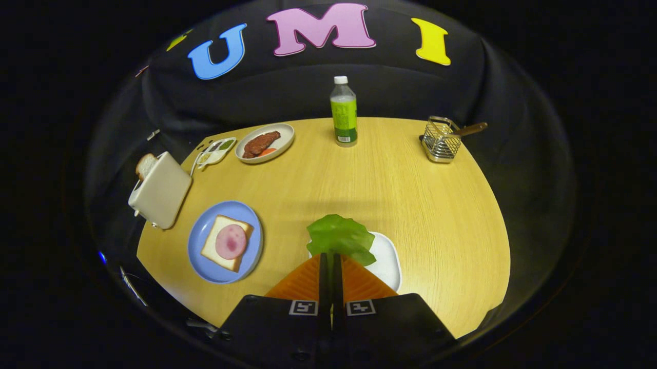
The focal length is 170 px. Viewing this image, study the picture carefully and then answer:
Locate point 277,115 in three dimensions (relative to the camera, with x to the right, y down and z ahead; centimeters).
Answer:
(-23.0, -36.3, 60.3)

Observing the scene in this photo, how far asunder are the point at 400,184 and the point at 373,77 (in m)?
0.46

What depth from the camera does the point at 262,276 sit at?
232mm

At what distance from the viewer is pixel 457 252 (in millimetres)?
218

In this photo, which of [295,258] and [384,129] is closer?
[295,258]

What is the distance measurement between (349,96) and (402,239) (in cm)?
35.4

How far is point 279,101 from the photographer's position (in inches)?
21.53

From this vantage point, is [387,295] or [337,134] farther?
[337,134]

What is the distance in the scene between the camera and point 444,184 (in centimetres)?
32.1

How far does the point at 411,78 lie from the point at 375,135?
0.33 m

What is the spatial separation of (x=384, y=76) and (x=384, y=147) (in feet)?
1.12

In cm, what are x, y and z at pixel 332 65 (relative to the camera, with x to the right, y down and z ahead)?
(-0.2, -49.6, 41.7)

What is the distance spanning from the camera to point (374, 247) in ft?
0.81

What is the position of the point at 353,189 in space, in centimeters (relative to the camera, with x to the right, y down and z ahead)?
(4.2, -0.5, 34.0)

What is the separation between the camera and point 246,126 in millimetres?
650

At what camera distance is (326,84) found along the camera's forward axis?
487mm

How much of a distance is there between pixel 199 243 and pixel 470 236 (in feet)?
1.81

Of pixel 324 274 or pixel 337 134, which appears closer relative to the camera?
pixel 324 274

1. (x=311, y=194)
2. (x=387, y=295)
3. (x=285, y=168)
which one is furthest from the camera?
(x=285, y=168)

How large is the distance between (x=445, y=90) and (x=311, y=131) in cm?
58.3

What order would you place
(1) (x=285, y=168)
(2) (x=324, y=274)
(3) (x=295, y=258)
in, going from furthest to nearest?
(1) (x=285, y=168)
(3) (x=295, y=258)
(2) (x=324, y=274)

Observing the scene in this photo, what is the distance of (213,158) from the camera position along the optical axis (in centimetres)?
47.3

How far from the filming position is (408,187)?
0.33m
